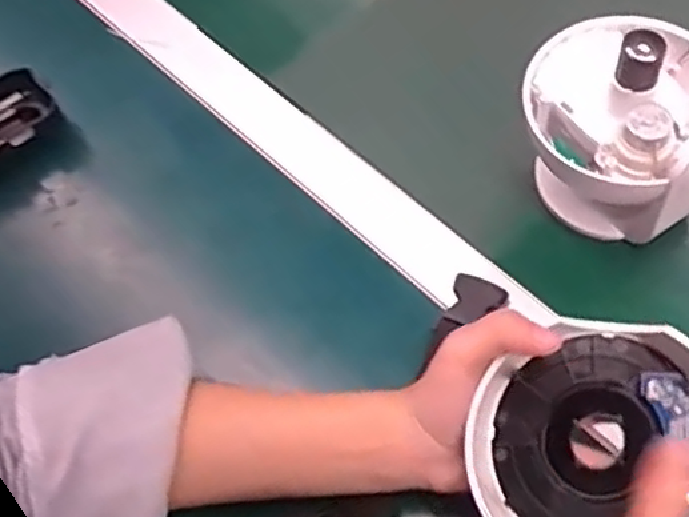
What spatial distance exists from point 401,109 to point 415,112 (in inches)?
0.56

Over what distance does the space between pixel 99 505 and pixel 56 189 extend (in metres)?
0.246

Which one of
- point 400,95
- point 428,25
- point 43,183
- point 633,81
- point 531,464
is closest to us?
point 531,464

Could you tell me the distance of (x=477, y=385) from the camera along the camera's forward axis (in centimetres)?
35.8

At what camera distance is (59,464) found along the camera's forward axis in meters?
0.374

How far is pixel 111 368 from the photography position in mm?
394

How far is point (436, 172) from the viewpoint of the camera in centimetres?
89.6

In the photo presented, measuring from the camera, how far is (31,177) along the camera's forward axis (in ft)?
1.812

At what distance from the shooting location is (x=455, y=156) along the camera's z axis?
869 mm

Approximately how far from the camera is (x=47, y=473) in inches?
14.79

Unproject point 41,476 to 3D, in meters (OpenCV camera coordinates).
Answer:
(-0.132, 0.096, 0.377)

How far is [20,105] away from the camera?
569 millimetres

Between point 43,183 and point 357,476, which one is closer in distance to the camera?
point 357,476

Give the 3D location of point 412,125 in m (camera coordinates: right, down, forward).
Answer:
(0.071, -0.136, 0.849)

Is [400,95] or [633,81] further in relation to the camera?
[400,95]

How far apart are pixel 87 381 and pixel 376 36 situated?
460 millimetres

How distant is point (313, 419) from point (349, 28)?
17.87 inches

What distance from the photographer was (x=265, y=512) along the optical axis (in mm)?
409

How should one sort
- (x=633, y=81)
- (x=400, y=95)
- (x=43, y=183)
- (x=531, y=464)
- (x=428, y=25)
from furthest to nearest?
1. (x=400, y=95)
2. (x=428, y=25)
3. (x=43, y=183)
4. (x=633, y=81)
5. (x=531, y=464)

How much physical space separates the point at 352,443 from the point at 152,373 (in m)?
0.098

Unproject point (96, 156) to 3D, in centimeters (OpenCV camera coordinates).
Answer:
(-16.2, -6.7, 56.8)

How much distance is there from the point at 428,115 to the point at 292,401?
510 millimetres

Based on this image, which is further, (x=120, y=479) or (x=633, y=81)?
(x=633, y=81)
